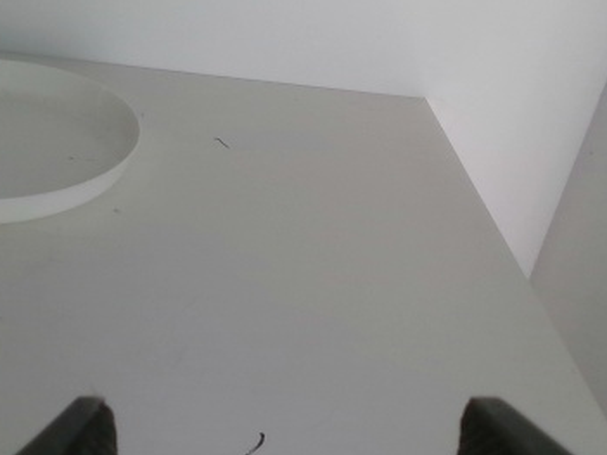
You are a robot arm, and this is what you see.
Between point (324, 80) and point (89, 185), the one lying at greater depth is point (324, 80).
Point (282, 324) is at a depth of 370 millimetres.
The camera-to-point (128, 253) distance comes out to 400 millimetres.
